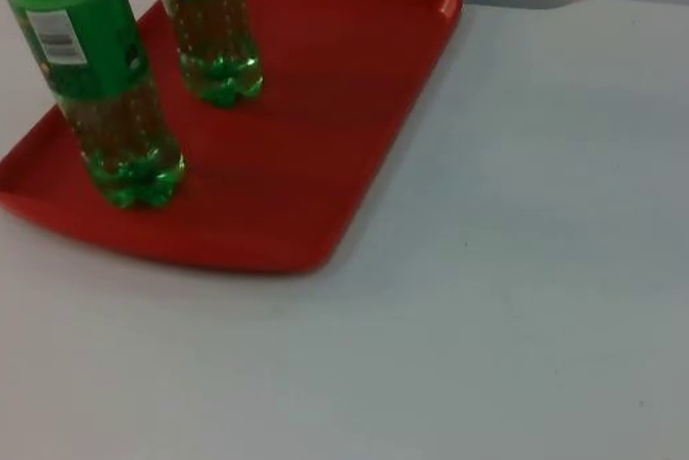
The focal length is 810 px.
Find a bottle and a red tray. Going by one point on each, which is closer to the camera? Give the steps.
Bottle: pixel (69, 4), depth ~ 44.4 cm
Red tray: pixel (351, 34), depth ~ 68.8 cm
Depths: 44.4 < 68.8
Closer to the camera: bottle
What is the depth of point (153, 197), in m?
0.55
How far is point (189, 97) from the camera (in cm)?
63.7
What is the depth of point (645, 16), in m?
0.70
